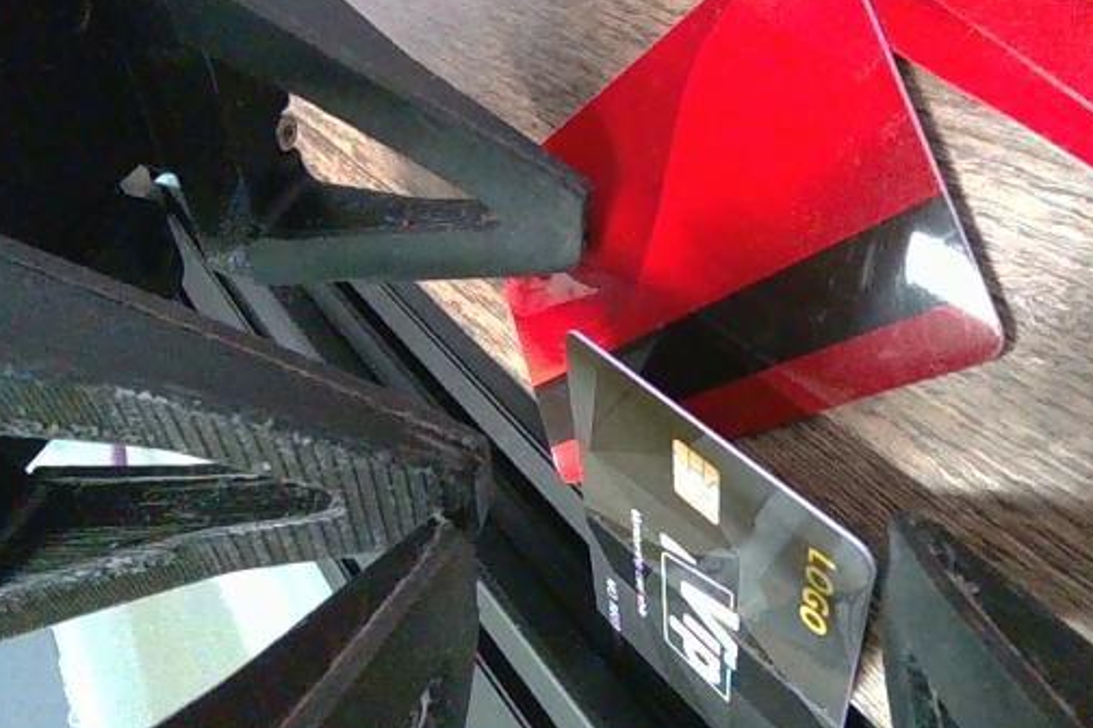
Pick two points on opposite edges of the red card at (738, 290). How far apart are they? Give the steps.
True size ≈ 5.3 cm
Opposite edges: (644, 57), (791, 419)
Size in pixels = √((791 − 644)² + (419 − 57)²) = 391 px
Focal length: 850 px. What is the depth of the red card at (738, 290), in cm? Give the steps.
Depth = focal length × true size / size in pixels = 850 × 5.3 / 391 = 11.5 cm
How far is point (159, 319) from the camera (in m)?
0.08
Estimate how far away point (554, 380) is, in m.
0.14
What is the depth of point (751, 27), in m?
0.10
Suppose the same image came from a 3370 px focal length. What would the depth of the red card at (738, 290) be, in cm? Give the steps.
Depth = focal length × true size / size in pixels = 3370 × 5.3 / 391 = 45.7 cm
